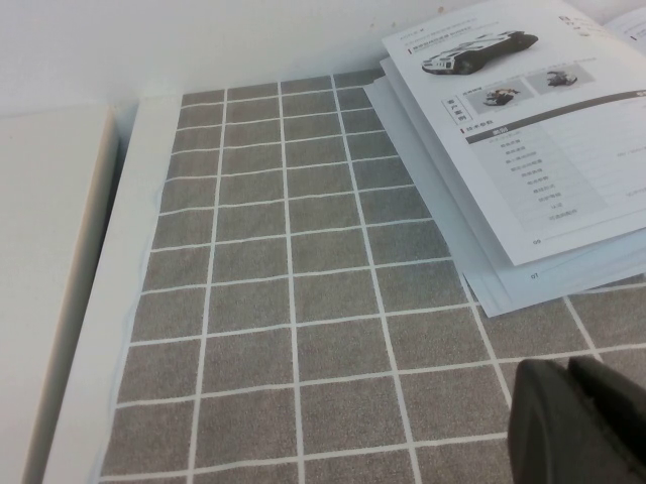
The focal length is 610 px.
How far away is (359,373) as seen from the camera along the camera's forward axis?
1.046 ft

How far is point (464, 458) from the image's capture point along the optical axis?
279 millimetres

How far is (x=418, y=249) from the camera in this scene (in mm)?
387

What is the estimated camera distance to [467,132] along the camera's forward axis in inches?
17.45

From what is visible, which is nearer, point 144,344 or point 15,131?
point 144,344

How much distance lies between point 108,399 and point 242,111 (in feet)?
1.003

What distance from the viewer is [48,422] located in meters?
0.318

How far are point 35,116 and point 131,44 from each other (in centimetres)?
11.7

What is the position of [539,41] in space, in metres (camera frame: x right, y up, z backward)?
(0.177, 0.168, -0.495)

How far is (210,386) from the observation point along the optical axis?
1.052 feet

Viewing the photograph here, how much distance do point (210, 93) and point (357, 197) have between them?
0.222 meters

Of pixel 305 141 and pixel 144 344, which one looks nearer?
pixel 144 344

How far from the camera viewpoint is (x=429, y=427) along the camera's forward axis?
0.293 metres

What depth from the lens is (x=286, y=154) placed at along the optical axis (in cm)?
48.6

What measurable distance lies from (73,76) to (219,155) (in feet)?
0.560

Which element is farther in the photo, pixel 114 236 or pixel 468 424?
pixel 114 236

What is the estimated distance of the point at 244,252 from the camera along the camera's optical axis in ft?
1.312

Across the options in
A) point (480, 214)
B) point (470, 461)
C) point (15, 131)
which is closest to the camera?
point (470, 461)

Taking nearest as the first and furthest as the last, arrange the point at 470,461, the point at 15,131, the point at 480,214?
the point at 470,461
the point at 480,214
the point at 15,131

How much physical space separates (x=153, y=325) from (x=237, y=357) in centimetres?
5.9

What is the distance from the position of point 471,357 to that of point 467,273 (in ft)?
0.202

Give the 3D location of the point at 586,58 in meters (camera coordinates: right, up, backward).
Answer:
(0.201, 0.145, -0.463)

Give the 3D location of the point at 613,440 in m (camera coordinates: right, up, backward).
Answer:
(0.039, -0.025, -0.082)
